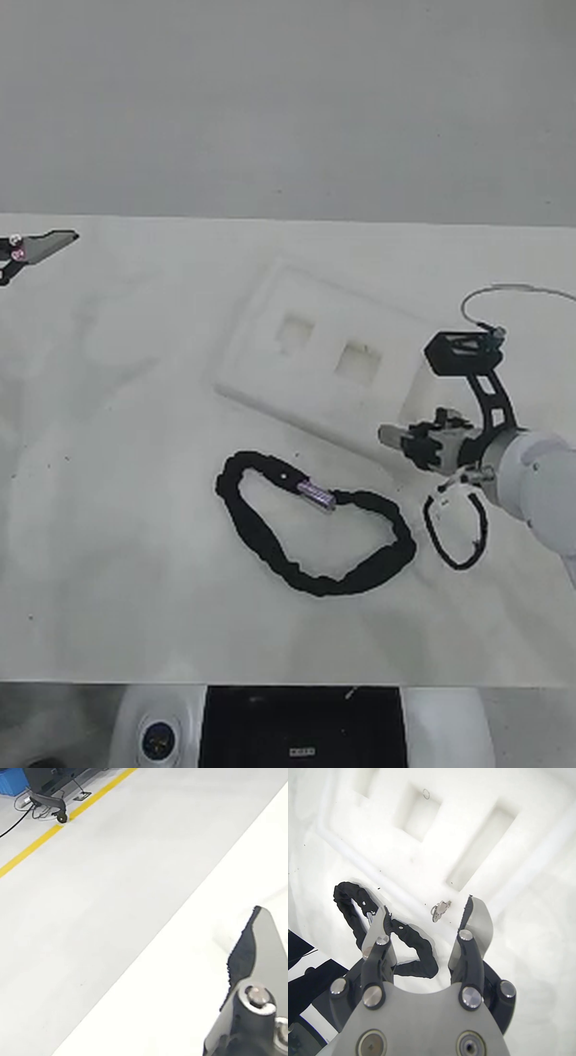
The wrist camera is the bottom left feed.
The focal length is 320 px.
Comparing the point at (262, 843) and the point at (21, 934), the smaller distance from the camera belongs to the point at (262, 843).
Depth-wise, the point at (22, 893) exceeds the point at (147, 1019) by 1.28 metres.
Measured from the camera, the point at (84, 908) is 1.49 metres away.
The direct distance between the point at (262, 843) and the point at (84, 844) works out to 1.45 metres.
